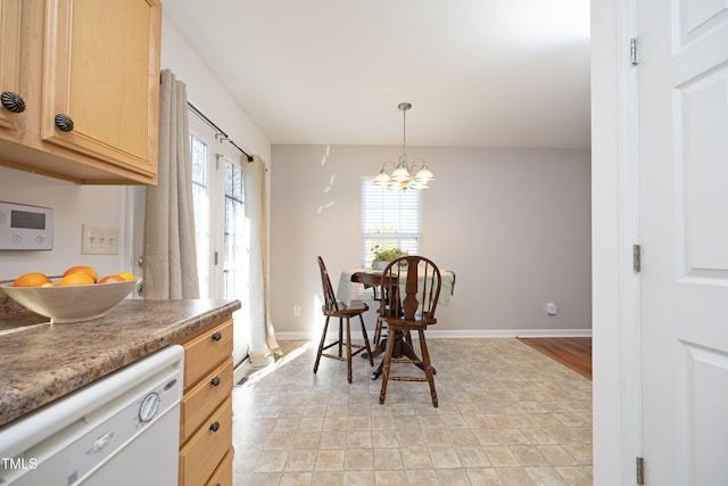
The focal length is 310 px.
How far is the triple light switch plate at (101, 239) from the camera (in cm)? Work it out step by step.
Opposite edges: (81, 240), (117, 240)
Actual span ≈ 16.1 cm
Apparent span = 117 - 81 = 36 px
Depth = focal length × actual span / apparent span = 310 × 16.1 / 36 = 138.6 cm
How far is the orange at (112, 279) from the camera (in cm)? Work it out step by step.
Opposite edges: (97, 282), (126, 279)
Actual span ≈ 8.8 cm
Apparent span = √((126 - 97)² + (282 - 279)²) = 29 px
Depth = focal length × actual span / apparent span = 310 × 8.8 / 29 = 94.1 cm
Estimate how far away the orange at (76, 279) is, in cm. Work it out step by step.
Opposite edges: (58, 283), (95, 281)
Actual span ≈ 10.2 cm
Apparent span = √((95 - 58)² + (283 - 281)²) = 37 px
Depth = focal length × actual span / apparent span = 310 × 10.2 / 37 = 85.5 cm
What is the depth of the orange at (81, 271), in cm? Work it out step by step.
Opposite edges: (63, 272), (98, 279)
Actual span ≈ 10.7 cm
Apparent span = √((98 - 63)² + (279 - 272)²) = 36 px
Depth = focal length × actual span / apparent span = 310 × 10.7 / 36 = 92.1 cm
